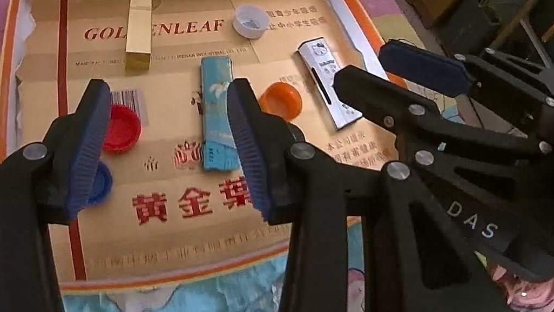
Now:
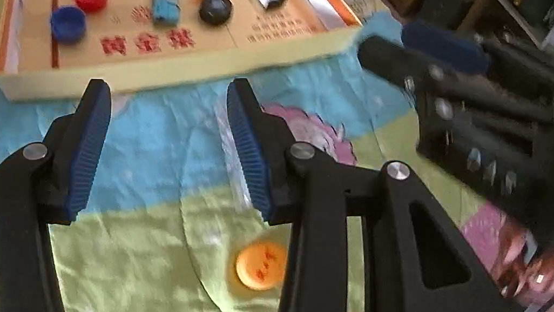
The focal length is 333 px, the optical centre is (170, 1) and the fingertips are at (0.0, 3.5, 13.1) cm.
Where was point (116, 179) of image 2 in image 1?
out of view
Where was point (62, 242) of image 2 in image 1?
out of view
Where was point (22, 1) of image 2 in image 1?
[18, 124]
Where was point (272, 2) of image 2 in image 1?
[347, 123]
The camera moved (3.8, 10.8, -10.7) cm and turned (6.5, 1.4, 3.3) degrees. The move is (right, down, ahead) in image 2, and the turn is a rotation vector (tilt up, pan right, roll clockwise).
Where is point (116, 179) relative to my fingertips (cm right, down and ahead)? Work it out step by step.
Same point in image 1: out of view, so can't triangulate
Depth by eye: about 18.2 cm
Right of the camera: about -3.4 cm
Down from the camera: about 11.0 cm
Offset = (right, down, depth) - fingertips = (-3.4, 11.0, 18.2) - (0.0, 3.5, 13.1) = (-3.4, 7.5, 5.1) cm
Between the fingers? no
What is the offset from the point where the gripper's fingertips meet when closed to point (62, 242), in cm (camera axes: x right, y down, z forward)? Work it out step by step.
Same point in image 1: out of view, so can't triangulate
Depth by eye: about 14.4 cm
Right of the camera: about -6.1 cm
Down from the camera: about 13.6 cm
Offset = (right, down, depth) - fingertips = (-6.1, 13.6, 14.4) - (0.0, 3.5, 13.1) = (-6.1, 10.1, 1.3) cm
Between the fingers? no
